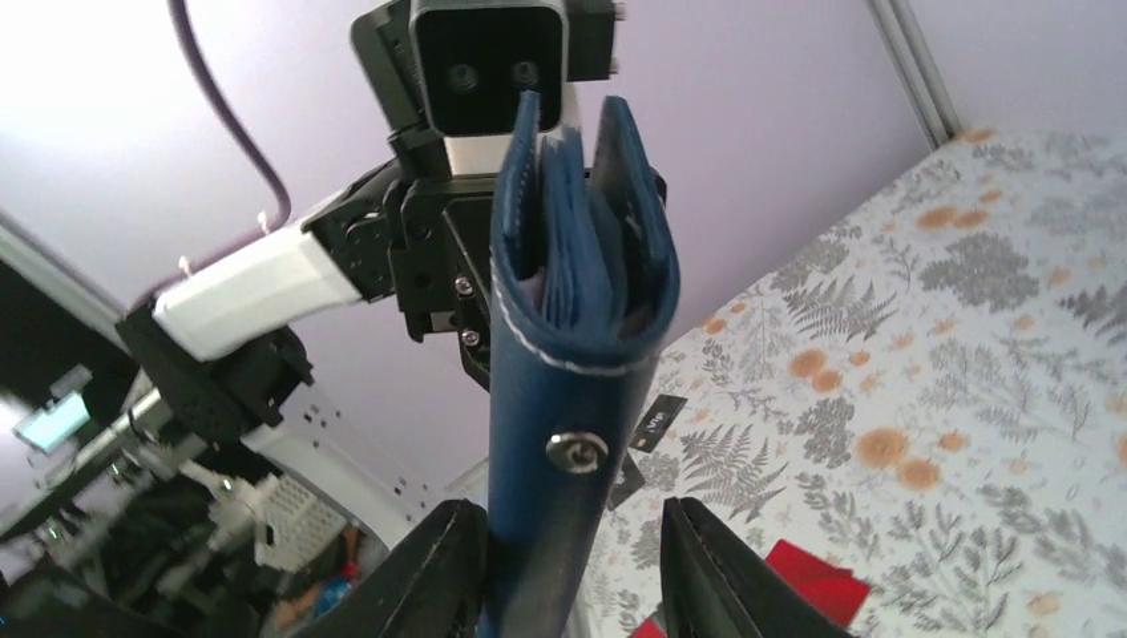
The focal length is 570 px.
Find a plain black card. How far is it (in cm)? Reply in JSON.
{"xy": [667, 406], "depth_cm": 72.2}
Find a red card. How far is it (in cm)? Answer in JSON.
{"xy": [823, 584], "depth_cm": 43.5}
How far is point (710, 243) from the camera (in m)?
0.806
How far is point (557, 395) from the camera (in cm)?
6.2
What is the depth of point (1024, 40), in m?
0.590
